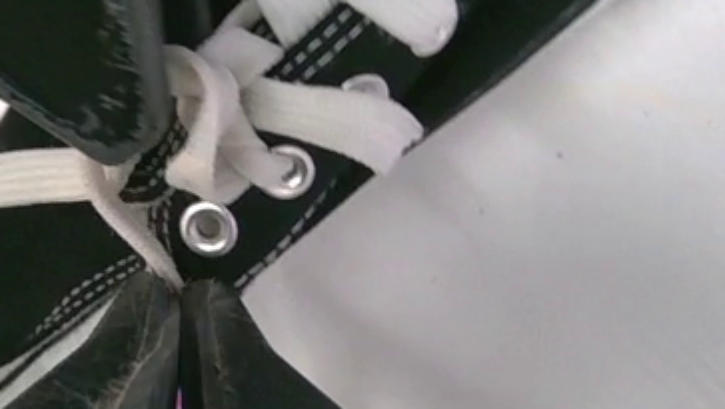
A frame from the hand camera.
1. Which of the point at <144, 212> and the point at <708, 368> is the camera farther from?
The point at <708, 368>
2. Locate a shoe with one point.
<14, 276>
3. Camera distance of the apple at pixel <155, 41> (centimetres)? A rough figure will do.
Not in the image
